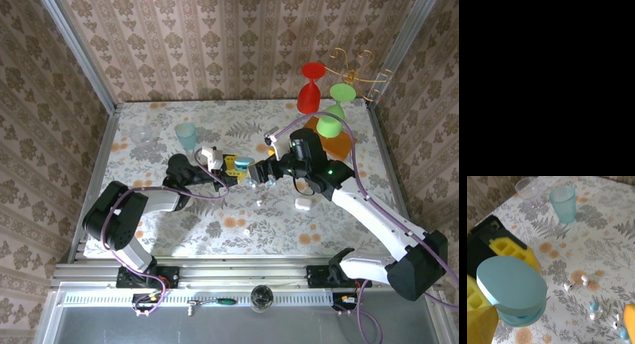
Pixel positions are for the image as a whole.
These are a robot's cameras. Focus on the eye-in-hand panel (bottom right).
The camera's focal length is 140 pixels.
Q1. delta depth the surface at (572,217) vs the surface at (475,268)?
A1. ~28.1 cm

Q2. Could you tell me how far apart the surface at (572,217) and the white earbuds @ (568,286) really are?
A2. ~23.3 cm

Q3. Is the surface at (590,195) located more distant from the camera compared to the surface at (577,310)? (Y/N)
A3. Y

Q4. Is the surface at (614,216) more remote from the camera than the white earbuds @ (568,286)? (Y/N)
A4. Y

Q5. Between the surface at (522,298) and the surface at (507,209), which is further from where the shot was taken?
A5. The surface at (507,209)

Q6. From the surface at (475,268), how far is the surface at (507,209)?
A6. ~51.4 cm

